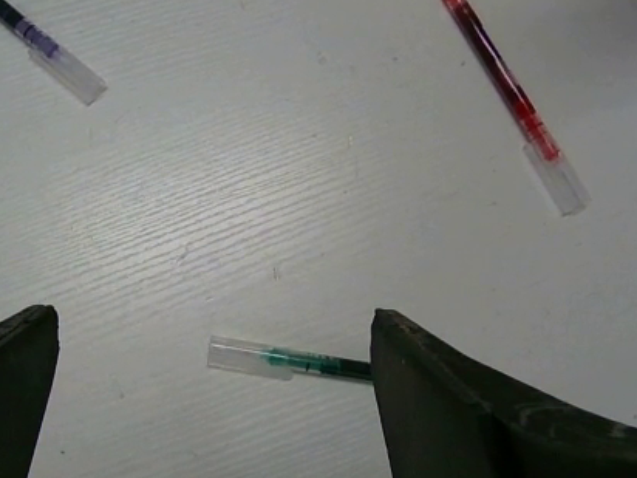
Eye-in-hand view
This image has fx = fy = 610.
Compared with the fingertips, the thin red pen seen at x=551, y=166 sits off to the side by 180 mm to the right.
The gripper's remaining advance to be level with the purple pen seen at x=50, y=54 is 206 mm.
The left/right displacement of the purple pen seen at x=50, y=54 relative to the tool tip is 94 mm to the left.
The axial distance from the jaws to the thin red pen seen at x=551, y=166 is 167 mm.
